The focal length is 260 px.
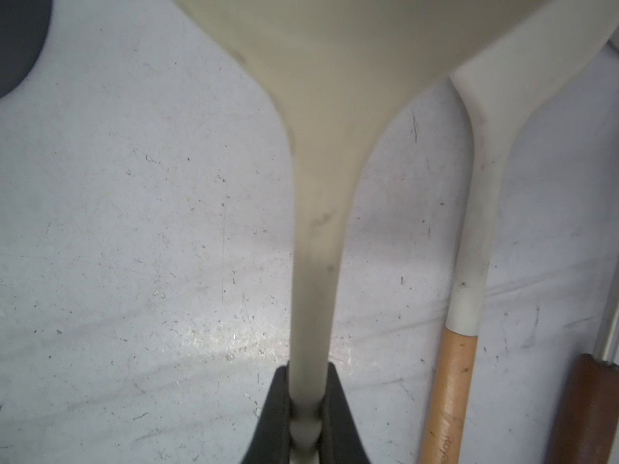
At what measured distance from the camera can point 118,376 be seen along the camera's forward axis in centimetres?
18.5

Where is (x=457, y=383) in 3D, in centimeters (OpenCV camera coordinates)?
(8.5, 8.1, 15.0)

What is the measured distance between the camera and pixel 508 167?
0.497 feet

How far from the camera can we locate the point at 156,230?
171 mm

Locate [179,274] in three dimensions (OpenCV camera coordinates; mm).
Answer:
(-88, 27, 173)

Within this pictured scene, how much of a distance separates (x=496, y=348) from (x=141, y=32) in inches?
11.23

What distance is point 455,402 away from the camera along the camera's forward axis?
151 millimetres

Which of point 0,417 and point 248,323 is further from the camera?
point 0,417

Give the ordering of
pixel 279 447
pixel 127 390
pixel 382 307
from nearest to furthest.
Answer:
pixel 279 447 < pixel 382 307 < pixel 127 390

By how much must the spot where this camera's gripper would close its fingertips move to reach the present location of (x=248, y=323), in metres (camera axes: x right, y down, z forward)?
(-0.040, 0.006, 0.078)

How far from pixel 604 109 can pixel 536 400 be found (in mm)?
161

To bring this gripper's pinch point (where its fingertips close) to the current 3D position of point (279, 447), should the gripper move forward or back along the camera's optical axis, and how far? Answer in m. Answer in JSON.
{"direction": "back", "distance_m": 0.035}

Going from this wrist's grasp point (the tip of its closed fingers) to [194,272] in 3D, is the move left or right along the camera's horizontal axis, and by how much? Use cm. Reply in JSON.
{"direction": "left", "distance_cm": 7.6}

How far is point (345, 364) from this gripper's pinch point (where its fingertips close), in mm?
86

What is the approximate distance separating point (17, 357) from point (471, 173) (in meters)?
0.338

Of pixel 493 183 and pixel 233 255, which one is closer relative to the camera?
pixel 493 183

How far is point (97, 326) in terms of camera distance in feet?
0.596

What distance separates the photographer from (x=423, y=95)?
0.151 meters

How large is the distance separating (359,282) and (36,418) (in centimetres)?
26.4

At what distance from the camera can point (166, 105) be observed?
0.162 metres

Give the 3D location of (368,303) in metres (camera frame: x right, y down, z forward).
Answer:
(0.037, 0.042, 0.166)

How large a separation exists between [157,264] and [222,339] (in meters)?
0.065

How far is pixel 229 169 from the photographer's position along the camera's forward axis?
0.537 feet

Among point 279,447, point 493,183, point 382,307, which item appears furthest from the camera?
point 382,307

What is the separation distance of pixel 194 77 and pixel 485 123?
17.0 cm

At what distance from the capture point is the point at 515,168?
0.151 metres

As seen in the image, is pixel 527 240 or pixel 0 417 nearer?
pixel 527 240
